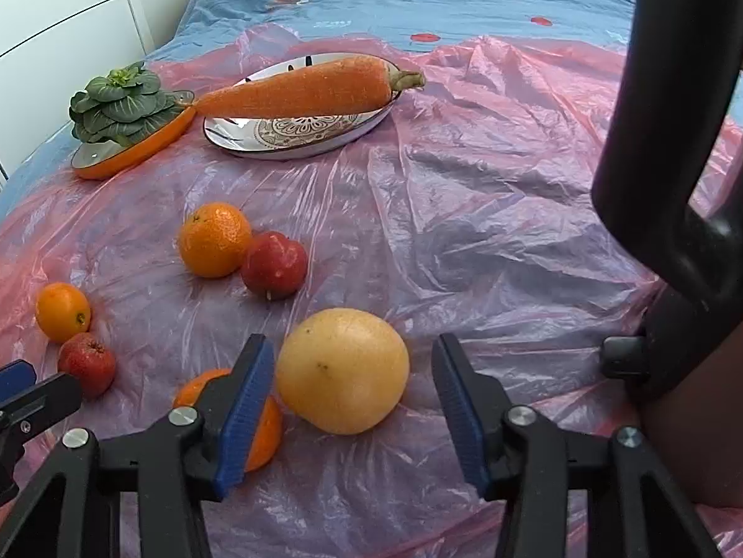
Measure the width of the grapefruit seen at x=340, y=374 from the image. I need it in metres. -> 0.049m
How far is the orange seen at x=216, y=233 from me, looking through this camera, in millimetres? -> 202mm
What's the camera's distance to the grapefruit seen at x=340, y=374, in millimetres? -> 128mm
